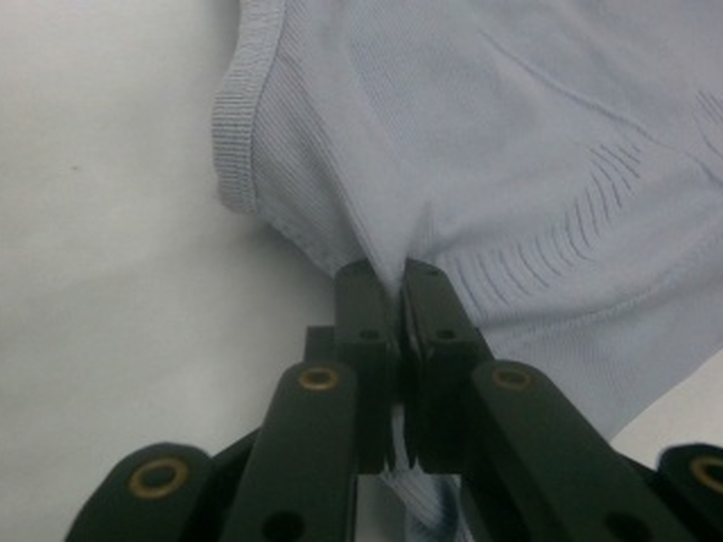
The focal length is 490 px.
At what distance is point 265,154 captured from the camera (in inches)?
3.87

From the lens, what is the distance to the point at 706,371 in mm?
192

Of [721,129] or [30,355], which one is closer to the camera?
[30,355]

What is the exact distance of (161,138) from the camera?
0.484 feet

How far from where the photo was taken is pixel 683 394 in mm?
184

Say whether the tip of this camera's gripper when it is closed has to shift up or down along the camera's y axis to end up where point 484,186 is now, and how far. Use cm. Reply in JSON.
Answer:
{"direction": "up", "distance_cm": 3.4}

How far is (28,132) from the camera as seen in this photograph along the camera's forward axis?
134 mm

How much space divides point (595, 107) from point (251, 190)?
149 millimetres

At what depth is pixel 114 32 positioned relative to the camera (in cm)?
15.4

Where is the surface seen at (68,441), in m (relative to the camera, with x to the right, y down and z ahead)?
(-0.070, 0.041, 0.114)

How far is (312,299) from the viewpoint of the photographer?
14.7 centimetres

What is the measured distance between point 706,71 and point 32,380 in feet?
0.90

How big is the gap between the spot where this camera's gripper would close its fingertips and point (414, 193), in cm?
3.5

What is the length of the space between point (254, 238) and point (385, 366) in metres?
0.08

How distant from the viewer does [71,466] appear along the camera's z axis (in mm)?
112

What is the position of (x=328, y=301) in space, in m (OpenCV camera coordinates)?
(-0.010, 0.009, 0.148)

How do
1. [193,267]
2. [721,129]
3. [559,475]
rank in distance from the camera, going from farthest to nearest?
[721,129] > [193,267] > [559,475]

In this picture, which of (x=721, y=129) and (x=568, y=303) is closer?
(x=568, y=303)

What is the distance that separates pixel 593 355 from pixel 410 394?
0.10 meters

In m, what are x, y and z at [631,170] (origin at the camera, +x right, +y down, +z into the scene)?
(0.099, -0.037, 0.184)

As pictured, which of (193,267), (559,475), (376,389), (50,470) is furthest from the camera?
(193,267)

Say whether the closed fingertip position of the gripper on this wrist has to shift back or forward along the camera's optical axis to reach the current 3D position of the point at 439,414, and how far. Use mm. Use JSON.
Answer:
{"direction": "back", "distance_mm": 35}

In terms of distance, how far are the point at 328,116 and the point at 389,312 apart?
0.145 feet

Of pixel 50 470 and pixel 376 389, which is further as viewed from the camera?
pixel 50 470

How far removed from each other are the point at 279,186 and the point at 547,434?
69 mm

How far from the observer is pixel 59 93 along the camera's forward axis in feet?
0.46

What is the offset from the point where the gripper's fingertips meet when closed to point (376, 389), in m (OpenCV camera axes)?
(-0.002, 0.011, -0.035)
